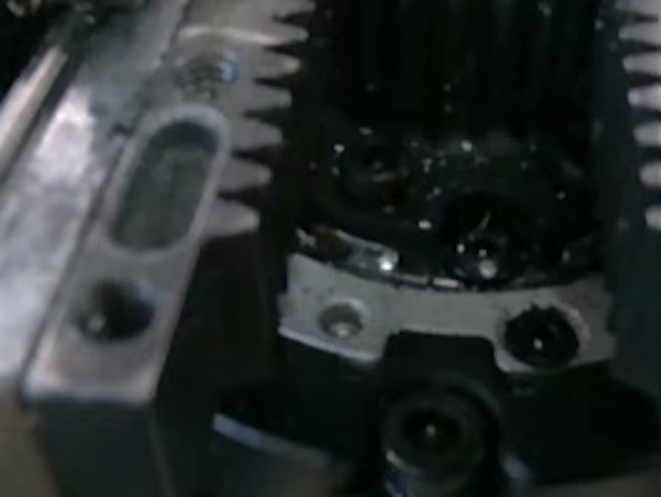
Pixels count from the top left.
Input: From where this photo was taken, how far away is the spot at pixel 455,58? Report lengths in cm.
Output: 6.7 cm
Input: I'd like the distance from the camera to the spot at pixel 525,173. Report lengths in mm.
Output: 67 mm
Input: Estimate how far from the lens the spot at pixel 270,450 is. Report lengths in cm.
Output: 5.9 cm
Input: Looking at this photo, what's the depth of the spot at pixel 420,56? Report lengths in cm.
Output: 6.7 cm
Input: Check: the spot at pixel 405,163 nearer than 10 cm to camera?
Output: Yes
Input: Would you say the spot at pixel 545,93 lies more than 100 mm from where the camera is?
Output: No
